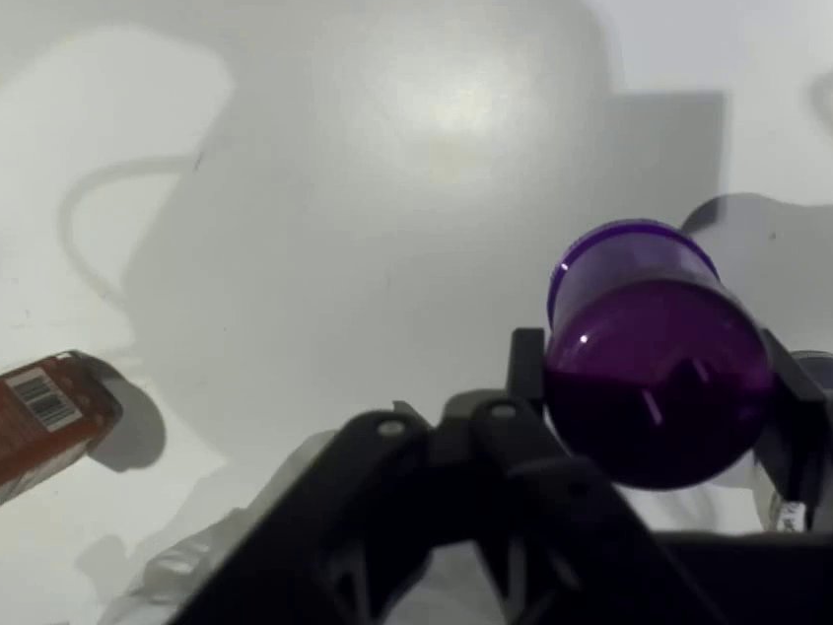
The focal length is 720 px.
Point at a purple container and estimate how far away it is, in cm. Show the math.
Position in the image: (656, 388)
Edges: (545, 355), (769, 355)
Span in the image = 769 - 545 = 224 px
Physical span: about 4.2 cm
Distance from the camera = focal length * physical span / span in the image = 720 * 4.2 / 224 = 13.5 cm
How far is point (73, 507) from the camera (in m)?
0.369
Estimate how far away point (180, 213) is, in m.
0.312
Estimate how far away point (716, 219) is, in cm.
25.5
